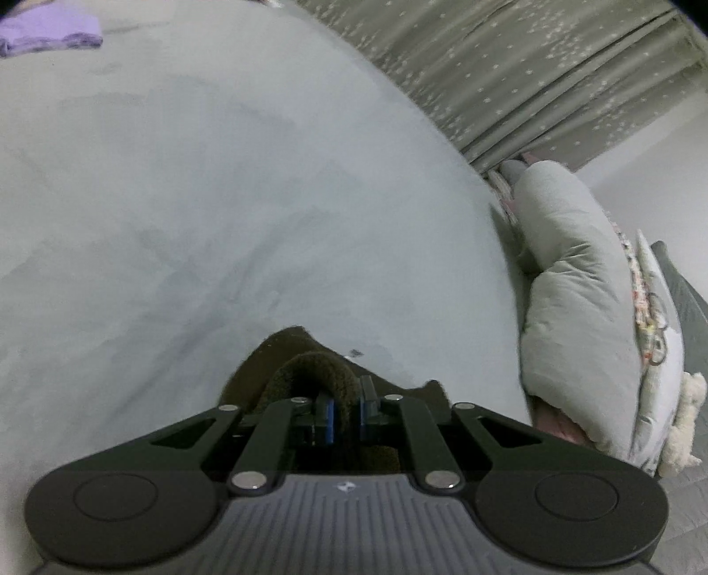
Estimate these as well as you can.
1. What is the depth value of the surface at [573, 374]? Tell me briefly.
Depth: 41.3 centimeters.
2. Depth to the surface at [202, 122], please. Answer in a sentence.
It's 25.9 centimeters away.
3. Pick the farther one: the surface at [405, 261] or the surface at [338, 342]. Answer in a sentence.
The surface at [405, 261] is deeper.
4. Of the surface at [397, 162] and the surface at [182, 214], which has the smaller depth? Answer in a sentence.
The surface at [182, 214] is the nearer one.
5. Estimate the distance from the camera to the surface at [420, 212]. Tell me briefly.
Maybe 50.0 centimeters.
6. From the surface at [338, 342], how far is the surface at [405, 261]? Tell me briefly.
Roughly 17.3 centimeters.
